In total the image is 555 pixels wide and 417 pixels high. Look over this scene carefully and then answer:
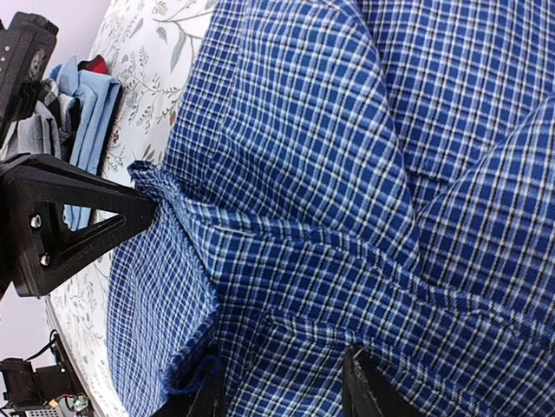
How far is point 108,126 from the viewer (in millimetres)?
271

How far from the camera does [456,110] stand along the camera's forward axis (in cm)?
8.8

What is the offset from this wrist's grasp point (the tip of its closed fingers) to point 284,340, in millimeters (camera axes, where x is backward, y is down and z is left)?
(-8, -3, -1)

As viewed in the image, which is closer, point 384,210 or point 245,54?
point 384,210

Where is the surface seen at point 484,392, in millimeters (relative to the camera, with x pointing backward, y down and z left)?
(-61, 55, -61)

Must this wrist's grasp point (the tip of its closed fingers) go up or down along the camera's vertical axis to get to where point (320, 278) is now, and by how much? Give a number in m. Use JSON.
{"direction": "up", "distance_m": 0.028}

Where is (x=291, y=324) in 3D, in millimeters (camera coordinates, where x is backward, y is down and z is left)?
(-101, 42, -5)

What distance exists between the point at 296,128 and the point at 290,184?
0.021 meters

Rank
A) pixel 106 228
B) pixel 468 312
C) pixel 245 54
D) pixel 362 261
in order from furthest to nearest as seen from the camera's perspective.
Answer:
pixel 106 228, pixel 245 54, pixel 362 261, pixel 468 312

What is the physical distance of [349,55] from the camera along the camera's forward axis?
84 mm

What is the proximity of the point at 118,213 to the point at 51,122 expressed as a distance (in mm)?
155

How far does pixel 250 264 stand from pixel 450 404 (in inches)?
3.16

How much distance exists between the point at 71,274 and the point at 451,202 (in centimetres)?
17.3

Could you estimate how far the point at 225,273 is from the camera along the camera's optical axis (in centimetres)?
9.7

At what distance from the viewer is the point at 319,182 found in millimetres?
103

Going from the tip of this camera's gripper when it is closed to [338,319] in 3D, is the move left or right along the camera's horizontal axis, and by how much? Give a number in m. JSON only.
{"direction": "right", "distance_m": 0.019}

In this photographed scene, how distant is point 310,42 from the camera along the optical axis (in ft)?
0.297

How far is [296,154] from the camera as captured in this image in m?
0.108

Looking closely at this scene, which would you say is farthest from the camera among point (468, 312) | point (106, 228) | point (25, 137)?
point (25, 137)

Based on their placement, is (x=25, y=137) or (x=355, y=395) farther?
(x=25, y=137)

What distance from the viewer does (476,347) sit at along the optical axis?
0.212ft

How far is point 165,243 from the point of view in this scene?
148 mm

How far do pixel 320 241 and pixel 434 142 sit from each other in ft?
0.176

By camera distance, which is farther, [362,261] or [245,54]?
[245,54]

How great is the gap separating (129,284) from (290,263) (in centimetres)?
12.8

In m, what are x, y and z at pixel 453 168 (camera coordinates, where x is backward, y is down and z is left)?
(-0.089, -0.013, -0.060)

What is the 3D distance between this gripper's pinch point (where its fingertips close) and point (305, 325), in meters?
0.014
